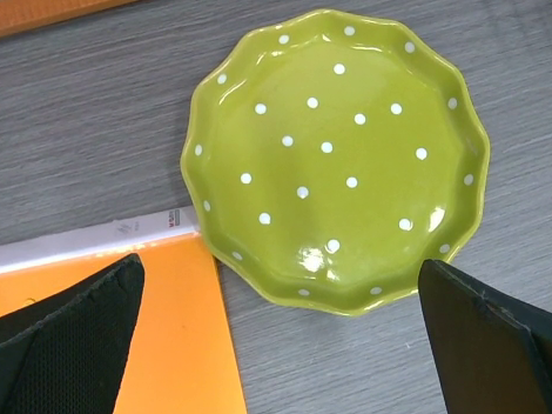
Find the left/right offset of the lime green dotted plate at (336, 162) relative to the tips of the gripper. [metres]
right: 0.031 m
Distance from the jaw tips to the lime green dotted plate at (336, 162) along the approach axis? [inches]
5.4 in
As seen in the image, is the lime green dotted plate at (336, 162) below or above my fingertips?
above
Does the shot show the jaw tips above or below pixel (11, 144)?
below
